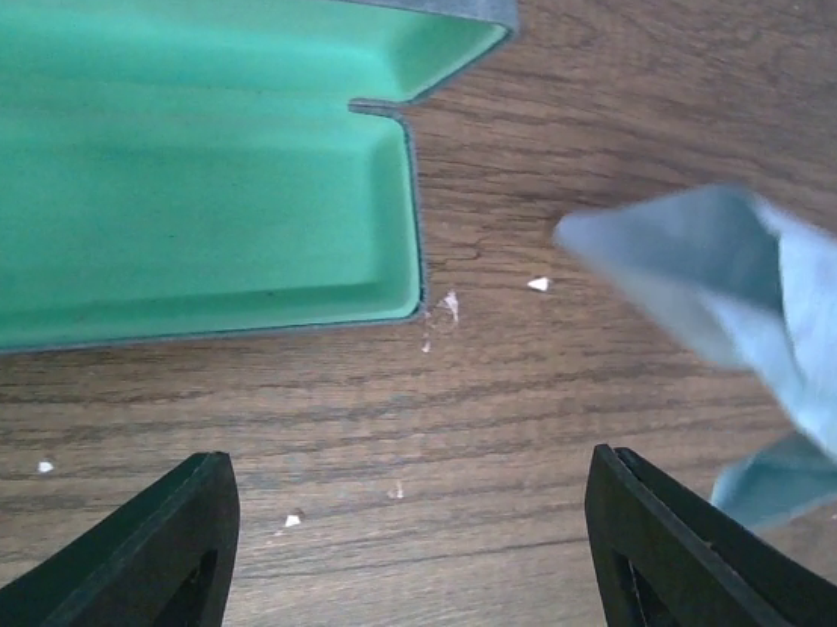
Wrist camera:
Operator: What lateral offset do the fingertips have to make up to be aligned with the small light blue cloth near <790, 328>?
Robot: 9.2 cm right, approximately.
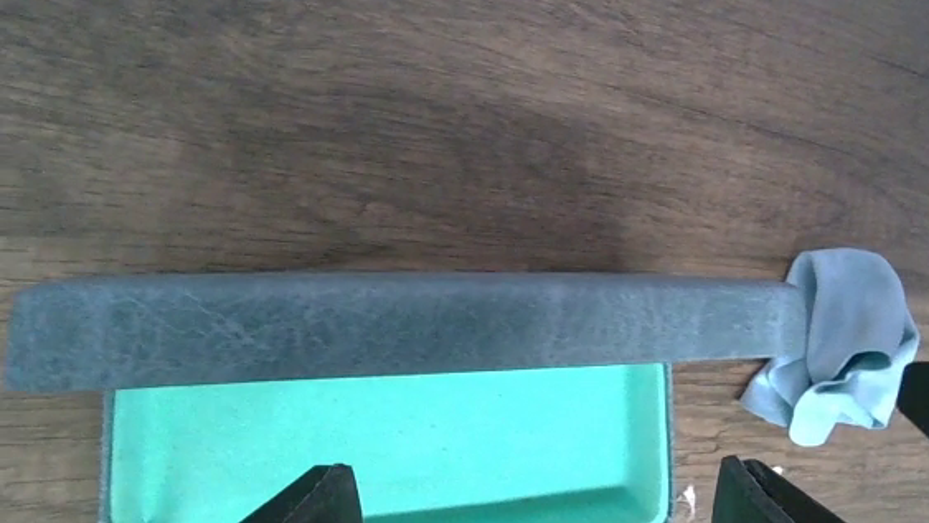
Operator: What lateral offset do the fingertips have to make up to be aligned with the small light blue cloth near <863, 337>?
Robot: 11.7 cm right, approximately.
